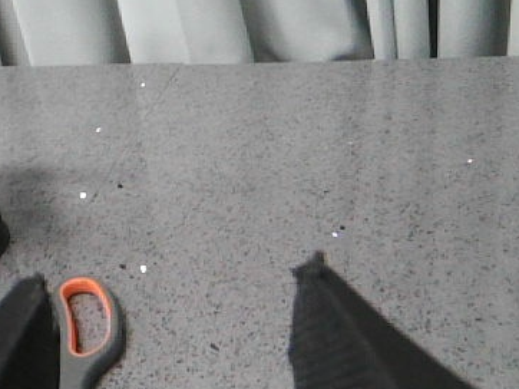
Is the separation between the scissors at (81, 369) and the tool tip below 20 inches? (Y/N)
Y

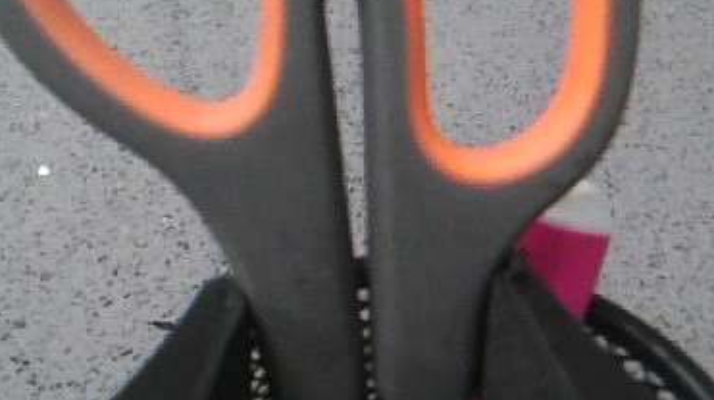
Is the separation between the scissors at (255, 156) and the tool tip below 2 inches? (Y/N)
Y

